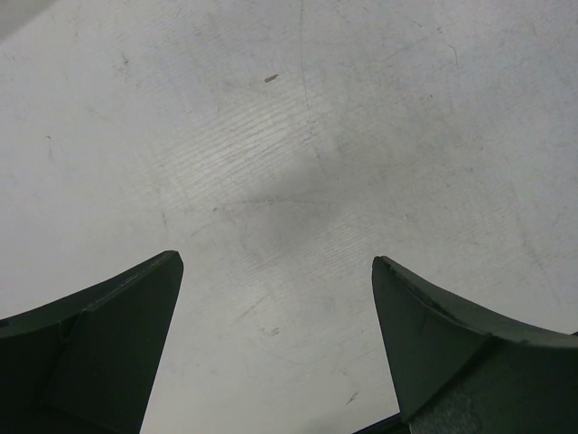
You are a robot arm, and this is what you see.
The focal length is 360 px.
<question>Depth check: is point (433, 120) in front of point (179, 278) from the camera's point of view? (Y/N)</question>
<answer>N</answer>
<question>Give the depth of point (33, 137) relative to the camera.</question>
<answer>12.2 inches</answer>
<question>Looking at this photo, what's the depth of point (46, 346)?</question>
<answer>2.7 inches</answer>
<question>Which lies at the greater depth: point (147, 325) or point (220, 344)?</question>
<answer>point (220, 344)</answer>
<question>What's the z-distance of point (423, 123) from the camera?</question>
<answer>12.2 inches</answer>
<question>How far is point (179, 278) from point (46, 346)?</question>
<answer>3.4 inches</answer>
